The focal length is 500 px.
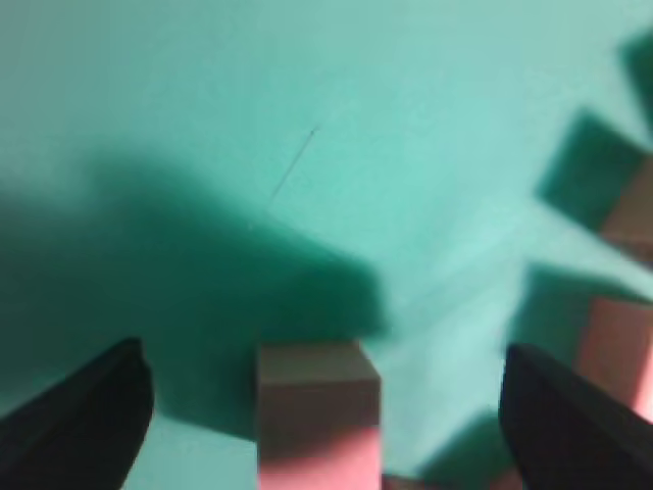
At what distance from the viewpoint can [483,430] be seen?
0.16 m

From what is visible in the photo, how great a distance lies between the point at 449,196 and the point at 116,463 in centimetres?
11.0

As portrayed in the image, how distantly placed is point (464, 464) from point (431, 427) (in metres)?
0.02

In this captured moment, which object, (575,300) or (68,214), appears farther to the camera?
(575,300)

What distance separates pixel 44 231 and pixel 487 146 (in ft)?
0.42

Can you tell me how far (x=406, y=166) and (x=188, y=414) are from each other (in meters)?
0.10

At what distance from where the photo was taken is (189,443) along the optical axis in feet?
0.49

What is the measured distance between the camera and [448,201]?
6.03 inches

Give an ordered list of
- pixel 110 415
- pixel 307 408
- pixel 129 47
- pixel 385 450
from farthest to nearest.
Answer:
pixel 385 450
pixel 129 47
pixel 307 408
pixel 110 415

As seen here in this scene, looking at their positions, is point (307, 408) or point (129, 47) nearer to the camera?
point (307, 408)

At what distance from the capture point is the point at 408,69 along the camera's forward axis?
147 mm

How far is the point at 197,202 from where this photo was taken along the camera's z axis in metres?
0.14

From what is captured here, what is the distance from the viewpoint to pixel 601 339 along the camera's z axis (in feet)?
0.49

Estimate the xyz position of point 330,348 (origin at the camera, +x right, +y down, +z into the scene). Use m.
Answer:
(0.000, 0.035, 0.144)

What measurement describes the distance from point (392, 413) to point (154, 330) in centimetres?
7.7

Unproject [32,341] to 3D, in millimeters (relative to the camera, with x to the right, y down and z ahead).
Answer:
(-83, 32, 141)

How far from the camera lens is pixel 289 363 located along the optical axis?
5.14 inches

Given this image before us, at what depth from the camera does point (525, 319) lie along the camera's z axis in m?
0.16

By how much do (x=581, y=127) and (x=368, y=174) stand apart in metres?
0.07

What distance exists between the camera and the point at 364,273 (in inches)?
5.97

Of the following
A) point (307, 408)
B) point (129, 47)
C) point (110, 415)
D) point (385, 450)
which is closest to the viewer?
point (110, 415)

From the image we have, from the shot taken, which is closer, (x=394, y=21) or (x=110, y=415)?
(x=110, y=415)

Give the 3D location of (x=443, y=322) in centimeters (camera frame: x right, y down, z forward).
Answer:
(3.6, 3.0, 15.7)
